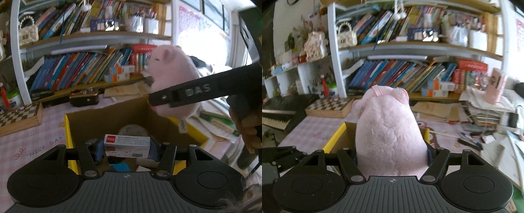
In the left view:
Input: Along the viewing direction, how far away is pixel column 205, row 56?
Output: It's roughly 58.9in from the lens.
Input: Camera distance of the small white staple box at column 127, row 144?
Output: Depth: 4.8in.
Input: Tell me the distance from the viewpoint to pixel column 161, row 65.
Output: The depth is 5.7in.
Input: I want the depth gap: how far behind the open yellow cardboard box at column 68, row 129 is pixel column 212, row 21?
Output: By about 39.8in.
Input: Calculate the distance from the small white staple box at column 127, row 144 to the open yellow cardboard box at column 68, row 129.
Output: They're about 6.4in apart.
